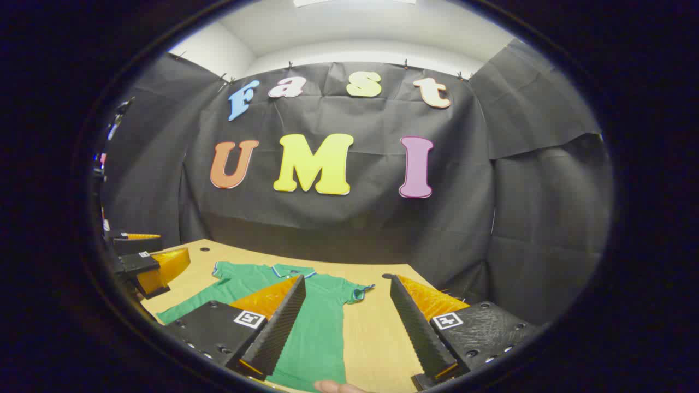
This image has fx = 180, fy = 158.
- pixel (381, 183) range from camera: 720 millimetres
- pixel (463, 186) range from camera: 703 millimetres
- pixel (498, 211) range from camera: 601 millimetres
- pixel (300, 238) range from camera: 735 millimetres
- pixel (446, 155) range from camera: 719 millimetres
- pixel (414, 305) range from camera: 88 millimetres
